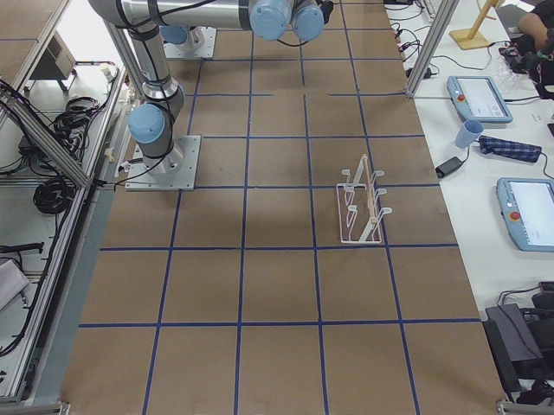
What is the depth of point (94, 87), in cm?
241.0
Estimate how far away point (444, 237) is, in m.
1.076
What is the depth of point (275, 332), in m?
0.933
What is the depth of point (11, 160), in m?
2.057
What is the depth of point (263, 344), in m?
0.918
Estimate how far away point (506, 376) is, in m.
0.870
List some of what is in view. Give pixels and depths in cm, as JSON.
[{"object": "blue cup on desk", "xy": [469, 130], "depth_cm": 129.5}, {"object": "aluminium frame post", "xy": [438, 30], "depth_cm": 114.1}, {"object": "black power adapter", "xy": [441, 169], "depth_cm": 127.4}, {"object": "wooden stand", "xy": [469, 38], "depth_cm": 171.1}, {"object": "black cable bundle", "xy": [54, 194], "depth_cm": 199.7}, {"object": "white wire cup rack", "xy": [360, 215], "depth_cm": 111.7}]
